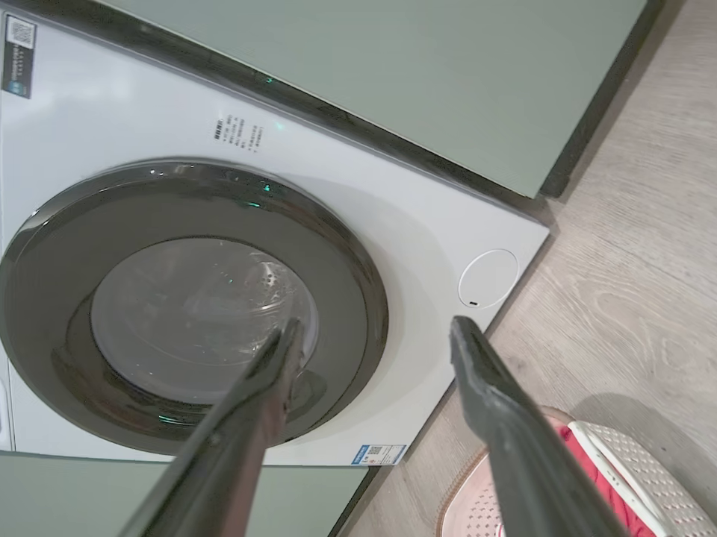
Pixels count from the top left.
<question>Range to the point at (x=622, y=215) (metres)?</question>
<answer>0.518</answer>
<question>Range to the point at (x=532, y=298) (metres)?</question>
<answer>0.628</answer>
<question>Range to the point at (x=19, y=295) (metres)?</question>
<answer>0.429</answer>
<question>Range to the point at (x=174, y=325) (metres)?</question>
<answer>0.550</answer>
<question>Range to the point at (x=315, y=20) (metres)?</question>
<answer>0.399</answer>
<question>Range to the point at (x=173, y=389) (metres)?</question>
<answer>0.582</answer>
